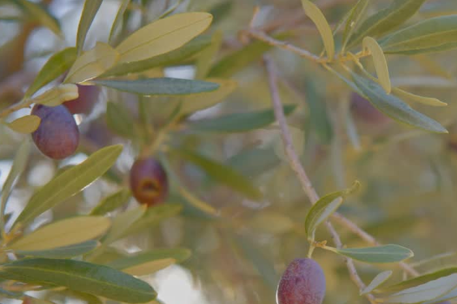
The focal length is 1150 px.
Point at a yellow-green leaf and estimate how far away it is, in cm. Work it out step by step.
Location: (62, 234)
Edges: (9, 246), (110, 222)
Span in pixels = sqrt((110 - 9)^2 + (246 - 222)^2) = 104 px
Physical span ≈ 3.3 cm
Depth = focal length * physical span / span in pixels = 1150 * 3.3 / 104 = 36.5 cm
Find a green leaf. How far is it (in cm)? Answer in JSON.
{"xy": [78, 278], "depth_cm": 35.5}
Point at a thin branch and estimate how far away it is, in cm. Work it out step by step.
Location: (298, 163)
Edges: (263, 58), (360, 288)
Span in pixels = sqrt((360 - 263)^2 + (288 - 58)^2) = 250 px
Physical span ≈ 8.1 cm
Depth = focal length * physical span / span in pixels = 1150 * 8.1 / 250 = 37.3 cm
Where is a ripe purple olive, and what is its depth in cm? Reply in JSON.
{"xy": [301, 290], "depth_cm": 35.3}
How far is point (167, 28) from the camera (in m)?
0.359
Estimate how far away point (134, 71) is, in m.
0.370
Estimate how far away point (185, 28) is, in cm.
35.8
